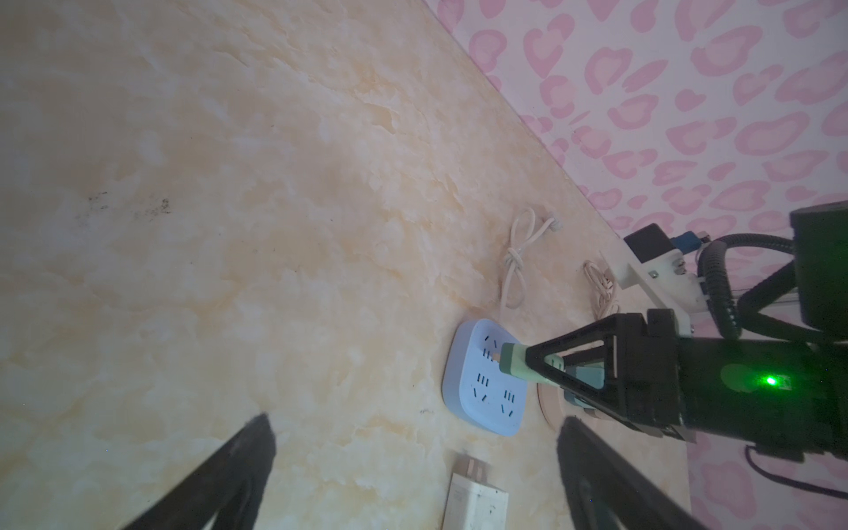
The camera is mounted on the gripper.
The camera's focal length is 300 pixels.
Input: Horizontally in the frame, is the hand to the right or left of the white square adapter seen at [477, 500]?
Output: Left
Input: i'm wondering: would 6.8 centimeters forward leave the fingertips short of the pale green plug seen at [516, 365]? (yes/no)
Output: Yes
Input: Gripper stays still; the pale green plug seen at [516, 365] moves. Left or right in the image to align?
Output: Left
Input: Looking at this image, if the gripper moves 10 centimeters forward, will the fingertips travel beyond the white square adapter seen at [477, 500]? (yes/no)
Output: Yes
Input: On screen, is the white square adapter seen at [477, 500] positioned down or up compared with the pale green plug seen at [516, 365]?
Output: Down
